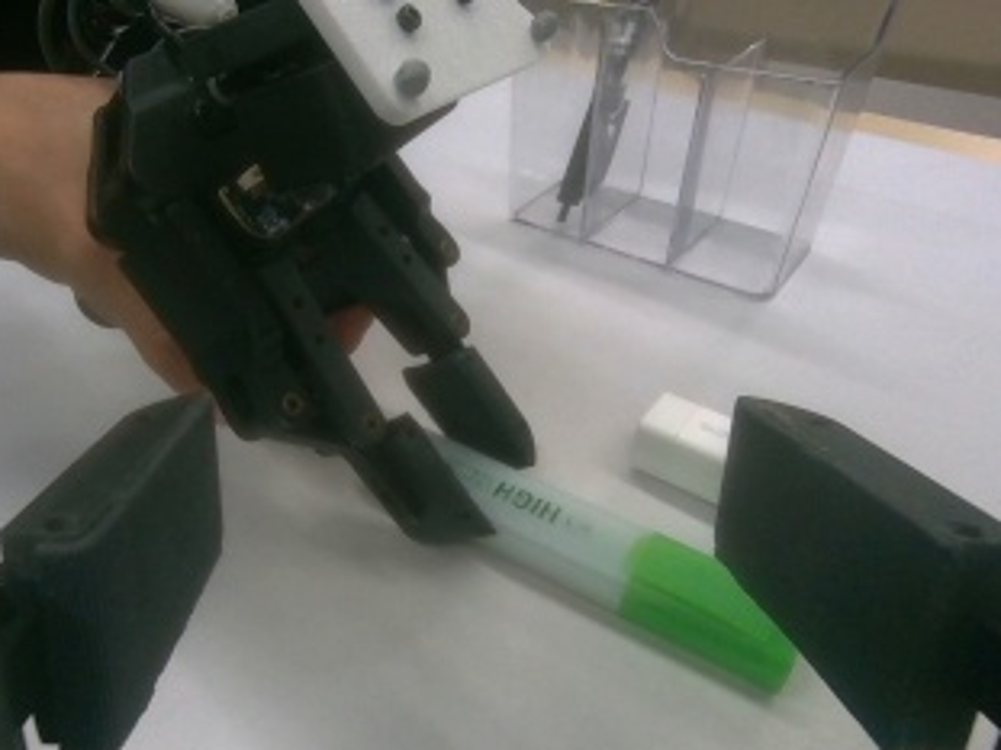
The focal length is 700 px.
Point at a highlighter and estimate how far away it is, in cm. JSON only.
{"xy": [622, 571], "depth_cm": 17.6}
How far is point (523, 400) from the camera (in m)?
0.246
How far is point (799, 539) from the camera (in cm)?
8.3
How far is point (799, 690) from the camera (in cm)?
16.4
